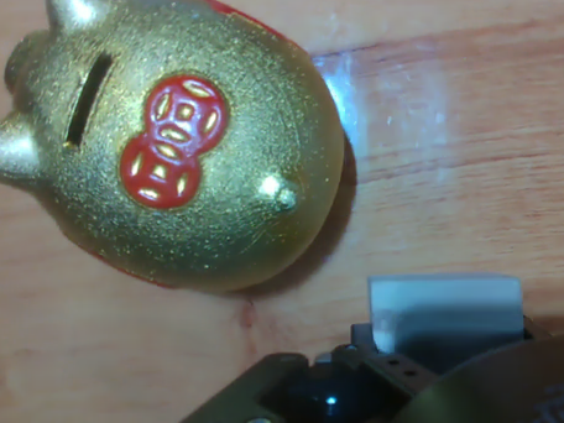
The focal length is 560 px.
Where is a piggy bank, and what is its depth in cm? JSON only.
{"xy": [168, 136], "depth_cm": 20.3}
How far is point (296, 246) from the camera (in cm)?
24.7
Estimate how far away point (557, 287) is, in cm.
31.7
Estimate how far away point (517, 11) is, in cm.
32.2
